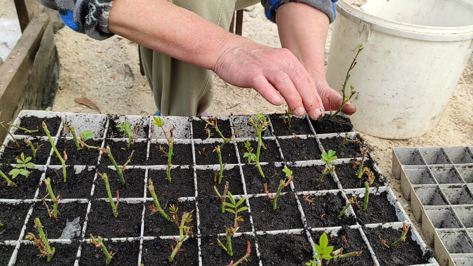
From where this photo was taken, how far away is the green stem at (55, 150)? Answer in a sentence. In camera coordinates, the green stem at (55, 150) has a depth of 68.3 cm.
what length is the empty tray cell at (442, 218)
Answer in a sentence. Lengthwise, the empty tray cell at (442, 218) comes in at around 6.0 cm.
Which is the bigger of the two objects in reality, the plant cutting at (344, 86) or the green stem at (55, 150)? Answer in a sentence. Regardless of how they appear in the image, the bigger of the plant cutting at (344, 86) and the green stem at (55, 150) is the plant cutting.
